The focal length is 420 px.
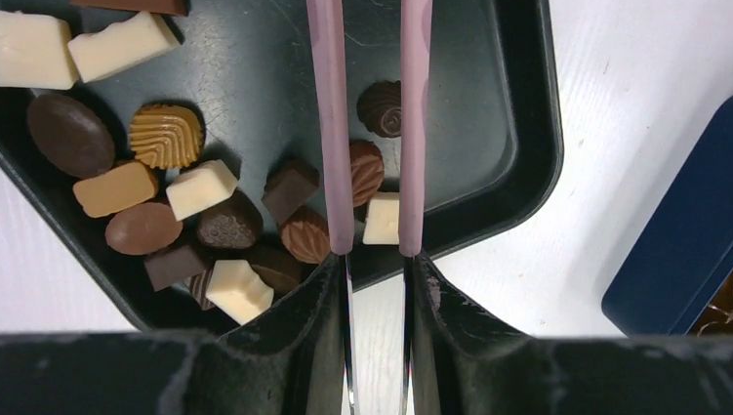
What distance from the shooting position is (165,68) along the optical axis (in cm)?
19.0

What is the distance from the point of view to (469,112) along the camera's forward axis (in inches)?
8.87

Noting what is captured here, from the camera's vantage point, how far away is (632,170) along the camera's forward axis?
26.4 cm

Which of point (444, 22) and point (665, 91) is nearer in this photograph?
point (444, 22)

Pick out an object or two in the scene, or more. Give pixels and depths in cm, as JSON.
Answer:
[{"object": "black tray", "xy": [524, 80], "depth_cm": 21.1}]

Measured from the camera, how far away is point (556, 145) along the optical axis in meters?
0.217

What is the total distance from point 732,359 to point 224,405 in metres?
0.043

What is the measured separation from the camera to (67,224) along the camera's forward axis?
0.621 ft

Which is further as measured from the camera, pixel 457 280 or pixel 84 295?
pixel 457 280

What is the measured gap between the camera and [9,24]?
158mm

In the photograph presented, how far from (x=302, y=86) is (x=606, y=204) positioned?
21.0 centimetres

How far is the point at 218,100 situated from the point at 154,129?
0.032 m

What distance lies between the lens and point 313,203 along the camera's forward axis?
231 millimetres

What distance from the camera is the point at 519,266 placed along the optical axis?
28.1cm

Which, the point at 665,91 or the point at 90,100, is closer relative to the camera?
the point at 90,100

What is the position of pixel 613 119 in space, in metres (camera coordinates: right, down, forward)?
(0.148, -0.053, 0.245)

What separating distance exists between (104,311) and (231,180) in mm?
109

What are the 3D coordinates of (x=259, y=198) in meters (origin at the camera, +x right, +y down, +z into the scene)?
(-0.056, -0.005, 0.224)
